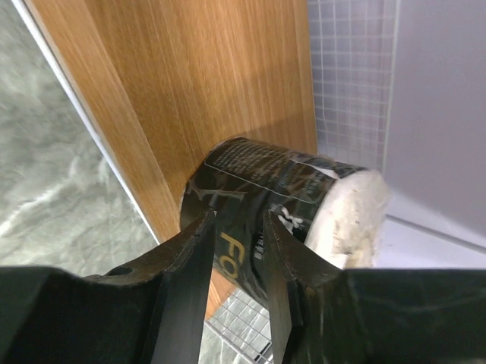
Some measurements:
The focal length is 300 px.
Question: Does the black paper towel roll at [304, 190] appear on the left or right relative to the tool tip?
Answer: right

